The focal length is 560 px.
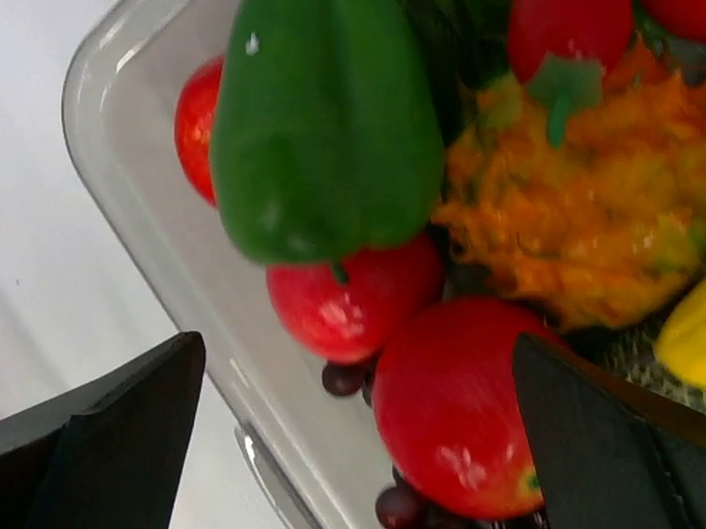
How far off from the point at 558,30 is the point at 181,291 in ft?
0.562

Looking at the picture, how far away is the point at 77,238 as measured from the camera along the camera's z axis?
1.151 ft

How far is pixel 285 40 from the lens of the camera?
15.8 centimetres

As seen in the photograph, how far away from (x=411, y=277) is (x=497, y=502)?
88 millimetres

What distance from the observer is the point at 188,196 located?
0.847 ft

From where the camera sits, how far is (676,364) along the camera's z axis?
164 millimetres

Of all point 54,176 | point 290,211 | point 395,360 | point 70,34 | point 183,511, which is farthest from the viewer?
point 183,511

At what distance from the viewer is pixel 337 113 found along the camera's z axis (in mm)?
160

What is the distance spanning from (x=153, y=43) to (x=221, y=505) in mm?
288

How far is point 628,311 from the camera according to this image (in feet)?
0.587

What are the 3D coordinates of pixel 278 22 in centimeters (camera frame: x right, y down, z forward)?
(-2.1, -6.9, 15.9)

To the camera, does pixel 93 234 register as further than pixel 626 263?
Yes

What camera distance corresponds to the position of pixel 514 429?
0.590 ft

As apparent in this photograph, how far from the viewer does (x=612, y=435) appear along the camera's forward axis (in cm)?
9.0

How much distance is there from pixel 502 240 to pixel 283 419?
122 mm

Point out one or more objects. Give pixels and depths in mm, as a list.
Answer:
- spiky orange fruit [599,196]: 164 mm
- green pepper [321,124]: 159 mm
- red round fruit [457,409]: 187 mm

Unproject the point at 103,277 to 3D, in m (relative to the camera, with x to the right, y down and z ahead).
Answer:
(-0.157, 0.008, 0.352)

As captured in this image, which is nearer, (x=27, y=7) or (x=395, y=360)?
(x=395, y=360)
